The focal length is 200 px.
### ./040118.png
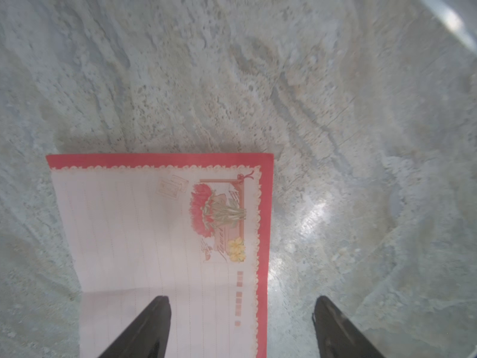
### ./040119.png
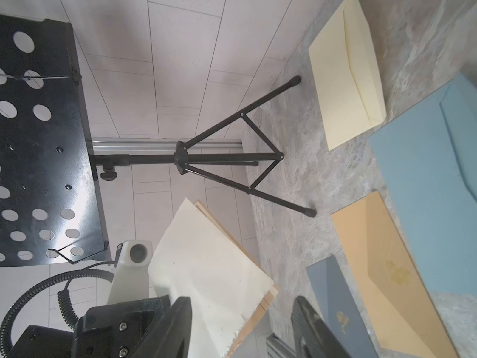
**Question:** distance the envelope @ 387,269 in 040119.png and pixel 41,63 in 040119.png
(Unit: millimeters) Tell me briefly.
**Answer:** Approximately 599mm.

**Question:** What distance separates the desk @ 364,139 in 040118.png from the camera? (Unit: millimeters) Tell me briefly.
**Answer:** It's 122mm away.

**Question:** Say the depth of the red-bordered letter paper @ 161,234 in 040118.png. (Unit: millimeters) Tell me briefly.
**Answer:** The red-bordered letter paper @ 161,234 in 040118.png sits about 126mm away.

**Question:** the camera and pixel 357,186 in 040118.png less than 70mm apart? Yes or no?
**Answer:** No.

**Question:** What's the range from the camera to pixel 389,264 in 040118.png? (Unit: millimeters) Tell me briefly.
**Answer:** Roughly 134mm from the viewpoint.

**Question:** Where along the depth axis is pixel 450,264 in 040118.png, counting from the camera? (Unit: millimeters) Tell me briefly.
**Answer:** Somewhere near 135mm.

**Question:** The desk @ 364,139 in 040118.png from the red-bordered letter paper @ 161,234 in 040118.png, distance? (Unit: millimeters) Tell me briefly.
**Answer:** Approximately 138mm.

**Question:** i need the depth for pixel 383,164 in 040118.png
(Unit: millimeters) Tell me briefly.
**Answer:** Somewhere near 124mm.

